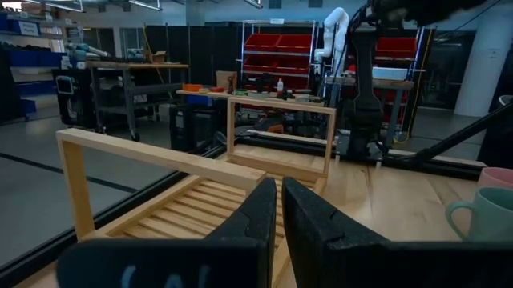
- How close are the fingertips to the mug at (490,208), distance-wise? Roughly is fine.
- From the fingertips, the distance to the mug at (490,208) comes to 37 cm.
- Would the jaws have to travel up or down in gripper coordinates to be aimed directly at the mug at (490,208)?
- In the end effector's frame, the vertical direction toward the mug at (490,208) is down.
